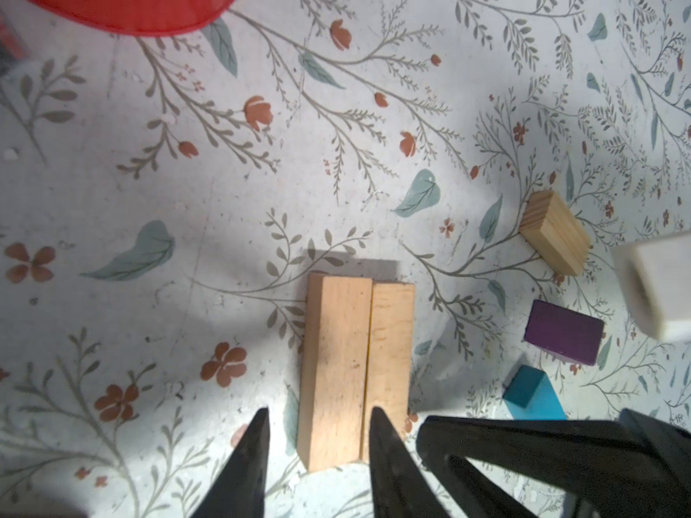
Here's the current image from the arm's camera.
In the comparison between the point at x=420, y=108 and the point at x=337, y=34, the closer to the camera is the point at x=337, y=34.
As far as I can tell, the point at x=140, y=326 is 95 millimeters from the camera.
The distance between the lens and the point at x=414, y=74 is 154 millimeters.
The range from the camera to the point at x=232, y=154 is 108 millimeters.
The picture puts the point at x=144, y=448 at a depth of 97 millimeters.
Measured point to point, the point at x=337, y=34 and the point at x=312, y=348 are 128 millimeters apart.
